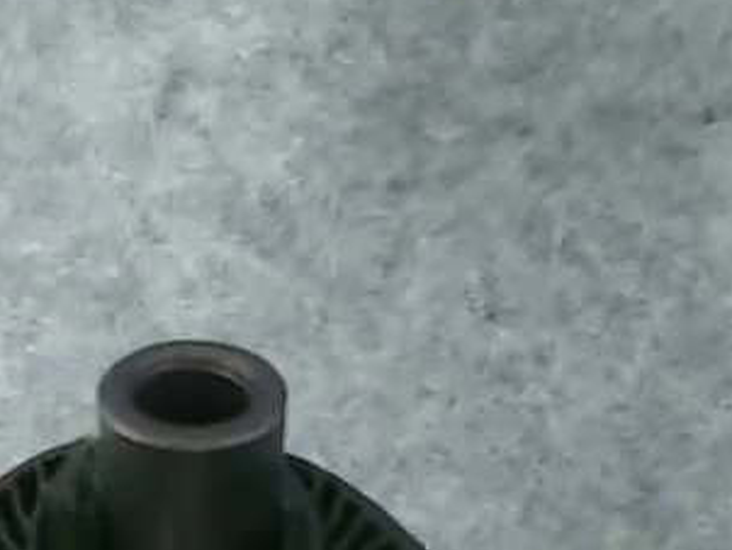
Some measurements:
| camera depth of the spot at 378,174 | 23 centimeters |
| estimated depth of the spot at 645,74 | 23 centimeters |
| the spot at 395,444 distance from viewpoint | 23 centimeters |
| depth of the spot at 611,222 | 23 centimeters |
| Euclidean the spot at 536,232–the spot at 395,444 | 5 centimeters |
